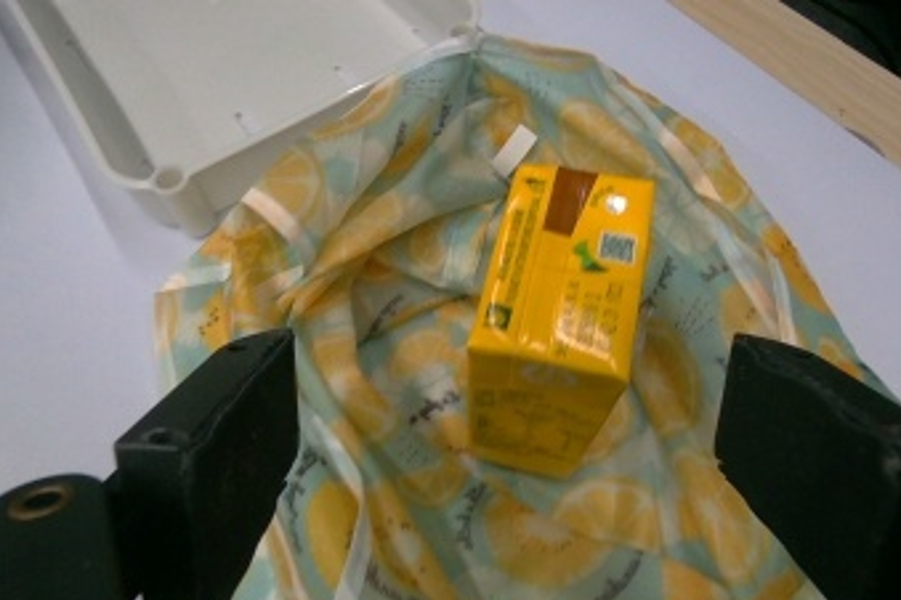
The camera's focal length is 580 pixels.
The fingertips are 134 mm off the table.
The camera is 238 mm above the table.
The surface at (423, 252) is 24 mm above the table.
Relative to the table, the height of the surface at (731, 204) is 30 mm.
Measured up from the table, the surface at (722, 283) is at 24 mm.
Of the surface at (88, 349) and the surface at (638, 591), the surface at (88, 349) is lower.
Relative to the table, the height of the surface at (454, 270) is 23 mm.
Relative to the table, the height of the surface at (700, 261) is 25 mm.
